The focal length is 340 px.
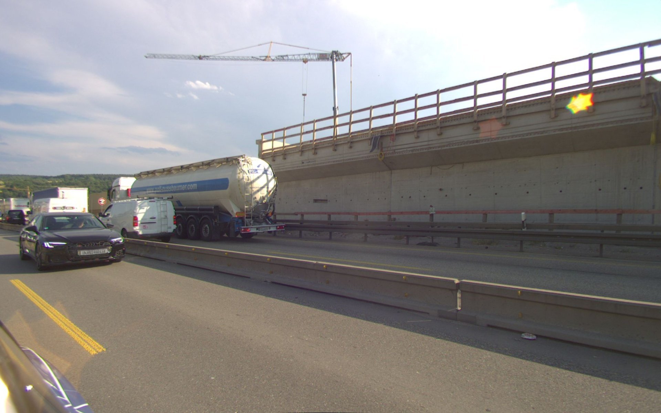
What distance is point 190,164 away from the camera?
16842 mm

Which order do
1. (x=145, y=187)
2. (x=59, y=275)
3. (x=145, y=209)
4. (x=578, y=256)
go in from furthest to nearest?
(x=145, y=187), (x=145, y=209), (x=578, y=256), (x=59, y=275)

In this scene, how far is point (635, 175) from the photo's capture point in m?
11.9

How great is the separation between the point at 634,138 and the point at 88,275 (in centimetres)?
1676

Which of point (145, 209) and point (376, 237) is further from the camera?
point (376, 237)

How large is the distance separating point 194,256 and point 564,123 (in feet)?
43.2

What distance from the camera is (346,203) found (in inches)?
802

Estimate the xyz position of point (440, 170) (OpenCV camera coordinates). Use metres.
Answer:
(5.57, -1.63, 16.54)

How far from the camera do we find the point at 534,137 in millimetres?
12998

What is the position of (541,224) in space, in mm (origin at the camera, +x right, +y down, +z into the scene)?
(7811, 689, 12412)

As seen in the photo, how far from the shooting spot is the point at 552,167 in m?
13.5

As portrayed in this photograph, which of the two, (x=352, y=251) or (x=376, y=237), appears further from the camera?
(x=376, y=237)

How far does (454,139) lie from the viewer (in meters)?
15.0

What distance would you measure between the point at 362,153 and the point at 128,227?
449 inches

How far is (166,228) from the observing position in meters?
14.2

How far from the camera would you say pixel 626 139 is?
11.8 metres

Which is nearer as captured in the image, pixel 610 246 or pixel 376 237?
pixel 610 246

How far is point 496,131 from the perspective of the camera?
45.5ft

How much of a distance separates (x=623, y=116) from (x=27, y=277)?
1745 centimetres

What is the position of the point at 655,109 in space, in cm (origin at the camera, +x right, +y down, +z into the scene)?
(1037, -291, 1079)

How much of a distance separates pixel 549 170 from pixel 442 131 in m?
4.43

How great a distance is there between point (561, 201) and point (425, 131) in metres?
6.11

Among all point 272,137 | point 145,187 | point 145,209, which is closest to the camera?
point 145,209
